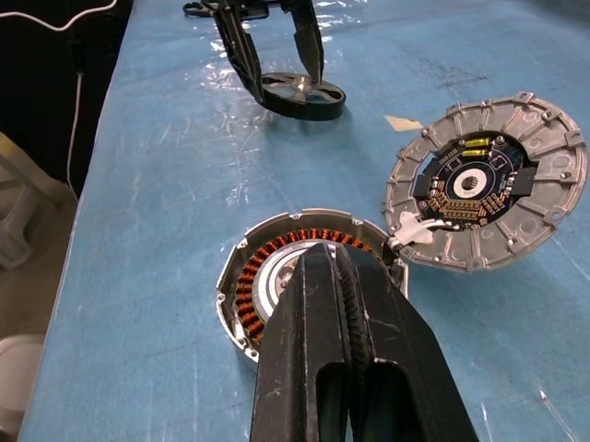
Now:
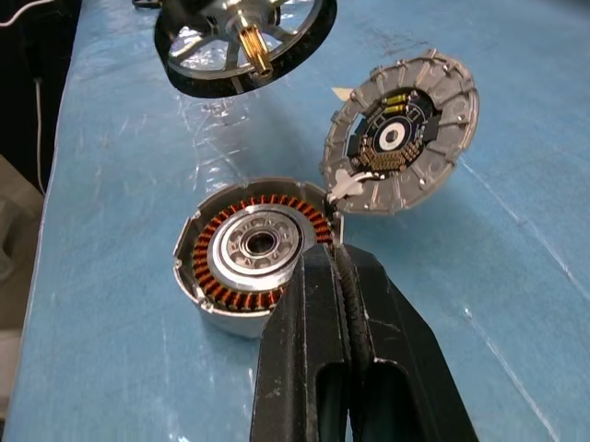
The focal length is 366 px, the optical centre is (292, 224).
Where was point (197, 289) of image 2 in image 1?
[237, 327]
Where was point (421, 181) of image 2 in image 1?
[510, 241]
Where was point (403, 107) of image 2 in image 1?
[485, 152]
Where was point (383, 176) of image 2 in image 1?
[457, 226]
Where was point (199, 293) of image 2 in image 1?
[239, 331]
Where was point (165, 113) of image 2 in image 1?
[209, 125]
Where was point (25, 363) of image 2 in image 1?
[43, 385]
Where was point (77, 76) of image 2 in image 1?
[122, 78]
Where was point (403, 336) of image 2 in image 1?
on the gripper
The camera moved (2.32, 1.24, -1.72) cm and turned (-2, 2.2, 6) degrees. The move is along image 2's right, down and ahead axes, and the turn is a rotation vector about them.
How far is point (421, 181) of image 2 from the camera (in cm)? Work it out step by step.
In image 1: (510, 241)
Lens distortion: small
Without the rotation = (510, 241) rotated by (2, -2.2, -6) degrees = (491, 206)
Parallax in x = 491 - 421 = 70 px
Pixels from centre = 491 - 292 = 199 px
Depth = (focal length * move right - pixels from centre * move ahead) / parallax = (366 * 2.32 - 199 * (-1.72)) / 70 = (849.12 - (-342.28)) / 70 = 1191.4 / 70 = 17.0 cm
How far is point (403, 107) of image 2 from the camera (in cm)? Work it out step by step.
In image 1: (485, 152)
Lens distortion: small
Without the rotation = (485, 152) rotated by (2, -2.2, -6) degrees = (460, 121)
Parallax in x = 460 - 403 = 57 px
Pixels from centre = 460 - 292 = 168 px
Depth = (focal length * move right - pixels from centre * move ahead) / parallax = (366 * 2.32 - 168 * (-1.72)) / 57 = (849.12 - (-288.96)) / 57 = 1138.08 / 57 = 20.0 cm
